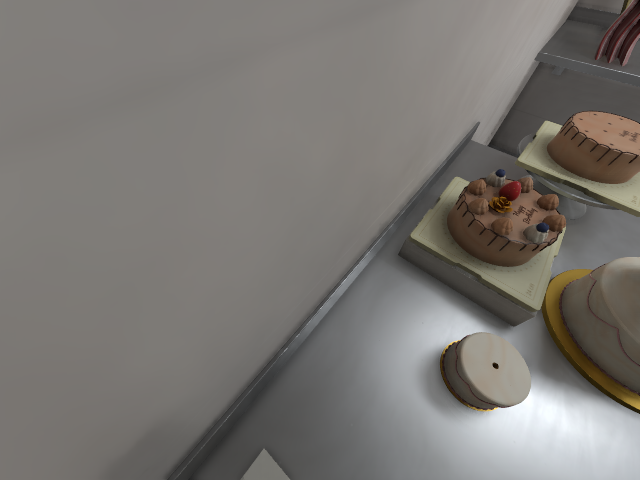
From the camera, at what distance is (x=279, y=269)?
24.5 cm

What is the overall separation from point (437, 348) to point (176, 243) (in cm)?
47.4

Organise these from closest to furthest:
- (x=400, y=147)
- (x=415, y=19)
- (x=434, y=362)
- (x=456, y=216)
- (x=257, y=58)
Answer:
(x=257, y=58) < (x=415, y=19) < (x=400, y=147) < (x=434, y=362) < (x=456, y=216)

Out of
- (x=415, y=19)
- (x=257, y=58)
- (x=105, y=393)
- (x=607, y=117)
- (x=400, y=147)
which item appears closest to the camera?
(x=257, y=58)

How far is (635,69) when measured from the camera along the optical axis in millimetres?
1082

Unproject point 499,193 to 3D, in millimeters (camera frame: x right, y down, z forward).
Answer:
(339, -88, 485)

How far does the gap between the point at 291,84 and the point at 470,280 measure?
481 millimetres

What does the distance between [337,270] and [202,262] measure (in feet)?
0.946

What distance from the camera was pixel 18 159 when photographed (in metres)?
0.072

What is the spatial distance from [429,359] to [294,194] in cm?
40.9

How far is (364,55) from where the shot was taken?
171mm

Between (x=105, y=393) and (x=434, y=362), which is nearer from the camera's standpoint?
(x=105, y=393)

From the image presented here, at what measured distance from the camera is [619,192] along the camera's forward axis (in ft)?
1.747

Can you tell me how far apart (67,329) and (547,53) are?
1.795 metres

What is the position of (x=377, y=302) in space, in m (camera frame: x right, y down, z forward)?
(0.114, 0.124, 0.507)

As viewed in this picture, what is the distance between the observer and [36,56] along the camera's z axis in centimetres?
6.5

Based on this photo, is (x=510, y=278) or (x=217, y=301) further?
(x=510, y=278)

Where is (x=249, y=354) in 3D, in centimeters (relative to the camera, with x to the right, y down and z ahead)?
(-8.4, 13.7, 30.6)

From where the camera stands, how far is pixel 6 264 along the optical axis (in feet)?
0.269

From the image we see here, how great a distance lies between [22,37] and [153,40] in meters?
0.031

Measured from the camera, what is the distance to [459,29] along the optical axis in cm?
27.8

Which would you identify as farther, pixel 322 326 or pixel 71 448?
pixel 322 326

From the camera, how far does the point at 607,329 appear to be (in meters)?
0.407
